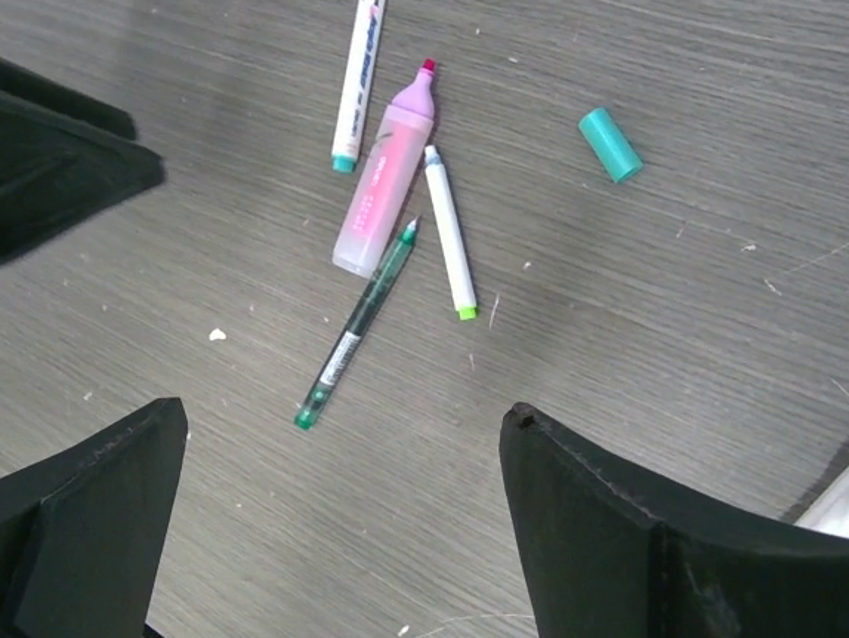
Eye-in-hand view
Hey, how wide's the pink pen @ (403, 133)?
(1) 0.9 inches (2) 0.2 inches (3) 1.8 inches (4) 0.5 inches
1
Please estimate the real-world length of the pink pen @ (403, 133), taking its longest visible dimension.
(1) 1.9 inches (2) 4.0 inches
2
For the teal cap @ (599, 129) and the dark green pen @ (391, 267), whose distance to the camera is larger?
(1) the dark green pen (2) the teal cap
1
